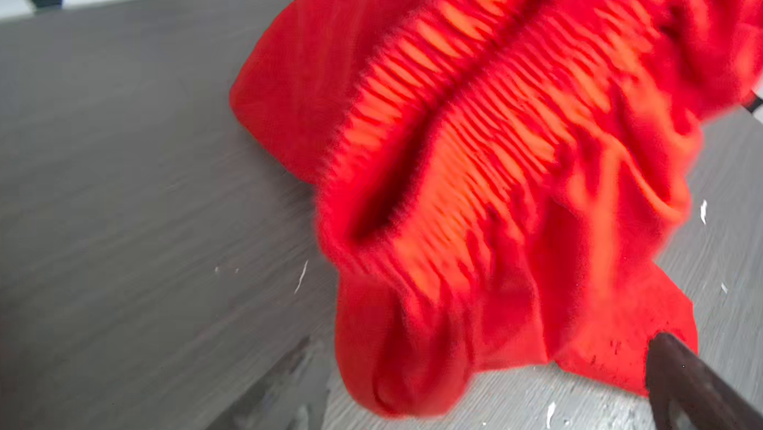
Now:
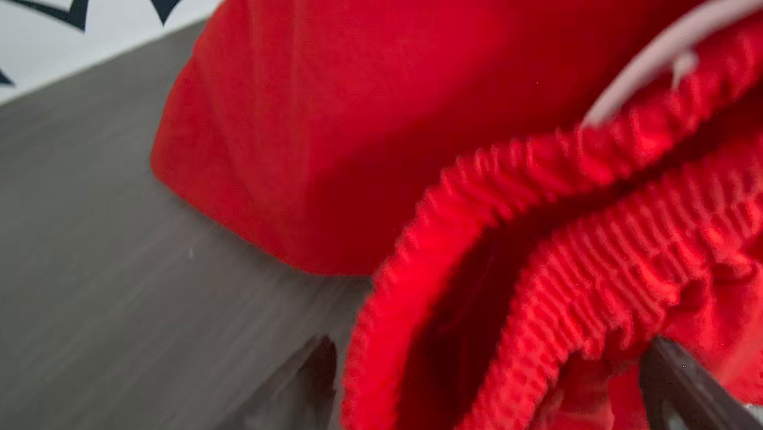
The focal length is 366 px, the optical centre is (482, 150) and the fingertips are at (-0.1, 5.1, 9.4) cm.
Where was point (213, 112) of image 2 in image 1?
[294, 46]
